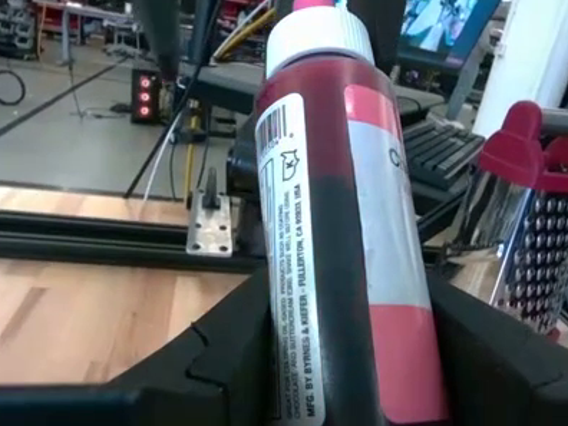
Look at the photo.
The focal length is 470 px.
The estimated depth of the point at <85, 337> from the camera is 0.41 meters.
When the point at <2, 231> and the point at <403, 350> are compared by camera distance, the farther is the point at <2, 231>.
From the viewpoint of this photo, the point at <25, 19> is 4.31 meters away.
